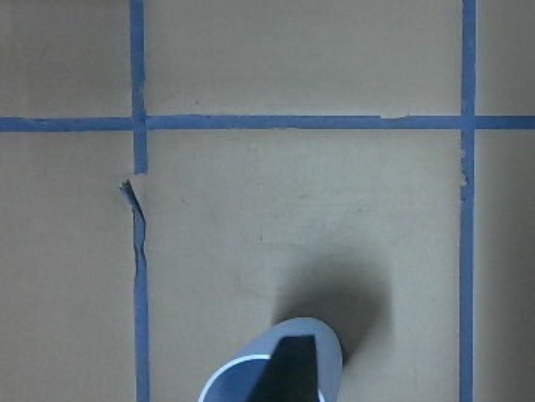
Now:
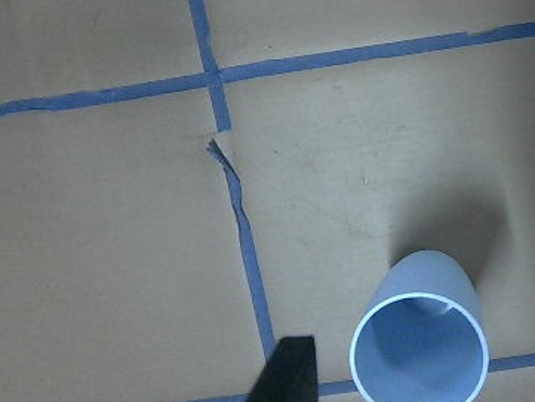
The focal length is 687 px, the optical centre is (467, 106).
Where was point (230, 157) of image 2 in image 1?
[141, 200]
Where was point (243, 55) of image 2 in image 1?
[170, 106]
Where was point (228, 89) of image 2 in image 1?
[151, 136]
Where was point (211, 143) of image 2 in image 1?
[125, 183]
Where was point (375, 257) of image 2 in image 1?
[259, 316]
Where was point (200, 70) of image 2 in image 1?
[129, 114]
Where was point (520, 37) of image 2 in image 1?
[428, 129]
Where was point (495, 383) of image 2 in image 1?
out of view
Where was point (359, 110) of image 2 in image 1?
[268, 173]
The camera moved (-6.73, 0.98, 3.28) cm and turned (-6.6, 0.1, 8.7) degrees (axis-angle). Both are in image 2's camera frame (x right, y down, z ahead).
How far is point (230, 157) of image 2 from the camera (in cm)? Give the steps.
Match in image 1: (141, 200)
Lens distortion: small
With the camera's turn undone = (141, 200) rotated by (6.6, -0.1, -8.7) degrees = (156, 168)
Shift in x = 156 − 230 = -74 px
Pixels from centre = 156 − 467 = -311 px
Depth = (focal length × move right − pixels from centre × move ahead) / shift = (687 × (-6.73) − (-311) × 3.28) / (-74) = (-4623.51 − (-1020.08)) / (-74) = -3603.43 / (-74) = 48.7 cm
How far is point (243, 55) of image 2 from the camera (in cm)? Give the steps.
Match in image 1: (170, 106)
Lens distortion: small
With the camera's turn undone = (170, 106) rotated by (6.6, -0.1, -8.7) degrees = (165, 72)
Shift in x = 165 − 243 = -78 px
Pixels from centre = 165 − 467 = -302 px
Depth = (focal length × move right − pixels from centre × move ahead) / shift = (687 × (-6.73) − (-302) × 3.28) / (-78) = (-4623.51 − (-990.56)) / (-78) = -3632.95 / (-78) = 46.6 cm
